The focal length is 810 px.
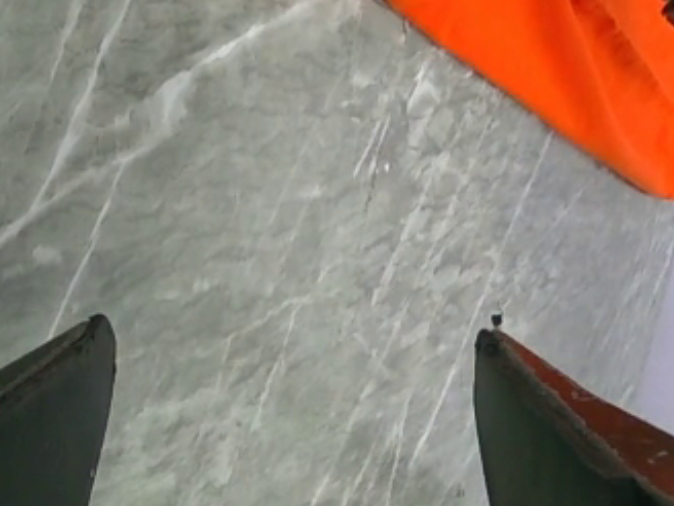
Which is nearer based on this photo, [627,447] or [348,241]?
[627,447]

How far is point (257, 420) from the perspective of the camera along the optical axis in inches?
11.77

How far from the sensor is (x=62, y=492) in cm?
12.2

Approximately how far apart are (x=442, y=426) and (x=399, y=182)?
16.4 cm

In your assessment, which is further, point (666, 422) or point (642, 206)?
point (666, 422)

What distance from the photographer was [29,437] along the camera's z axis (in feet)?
0.354

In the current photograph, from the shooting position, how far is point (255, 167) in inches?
10.27

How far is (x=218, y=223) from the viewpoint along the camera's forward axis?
25.4 cm

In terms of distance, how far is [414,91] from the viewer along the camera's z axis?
1.072 feet

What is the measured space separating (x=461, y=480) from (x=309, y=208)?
26.1 centimetres

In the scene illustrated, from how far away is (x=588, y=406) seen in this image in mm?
105

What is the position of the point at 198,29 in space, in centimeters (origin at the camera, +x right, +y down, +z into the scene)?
(-3.9, -6.3, 22.6)

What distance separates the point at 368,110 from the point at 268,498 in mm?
157

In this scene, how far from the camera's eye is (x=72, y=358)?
125 millimetres

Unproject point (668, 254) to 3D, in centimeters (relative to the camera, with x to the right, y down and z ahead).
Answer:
(32.3, 0.1, 78.6)

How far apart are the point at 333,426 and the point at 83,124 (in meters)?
0.189

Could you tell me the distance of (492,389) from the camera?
0.441 feet

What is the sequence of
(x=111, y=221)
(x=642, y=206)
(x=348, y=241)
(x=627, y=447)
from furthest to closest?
1. (x=642, y=206)
2. (x=348, y=241)
3. (x=111, y=221)
4. (x=627, y=447)

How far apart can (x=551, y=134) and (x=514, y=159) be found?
0.151ft

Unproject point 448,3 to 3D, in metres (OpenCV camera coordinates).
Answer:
(0.045, -0.100, 0.322)

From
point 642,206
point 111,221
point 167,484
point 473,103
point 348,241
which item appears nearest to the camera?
point 111,221

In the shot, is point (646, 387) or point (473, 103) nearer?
point (473, 103)

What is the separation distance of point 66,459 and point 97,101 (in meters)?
0.110
